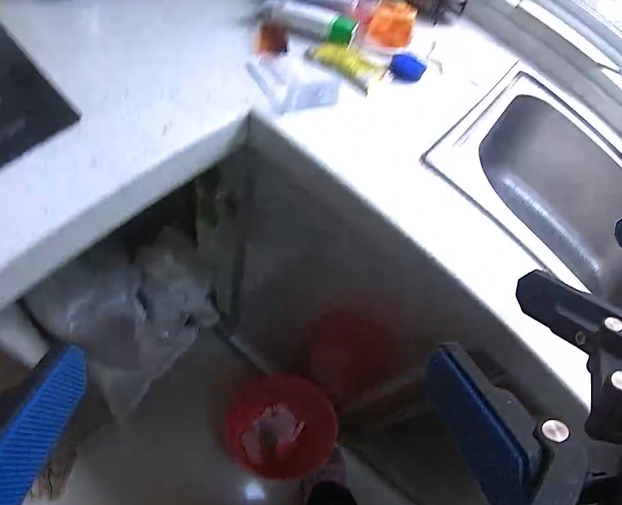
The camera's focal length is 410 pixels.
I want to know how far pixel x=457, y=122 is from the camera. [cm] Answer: Looking through the camera, pixel x=457, y=122 is about 42.5 cm away.
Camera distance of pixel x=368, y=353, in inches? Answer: The depth of pixel x=368, y=353 is 21.3 in.
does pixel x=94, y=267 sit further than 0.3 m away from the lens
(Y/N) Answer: Y
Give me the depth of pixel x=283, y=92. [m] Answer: Pixel x=283, y=92 appears at a camera distance of 0.384 m.
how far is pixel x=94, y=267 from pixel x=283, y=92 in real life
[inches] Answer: The 3D distance between pixel x=283, y=92 and pixel x=94, y=267 comes to 15.7 in.
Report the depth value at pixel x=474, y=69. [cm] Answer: The camera sees pixel x=474, y=69 at a depth of 50.9 cm.
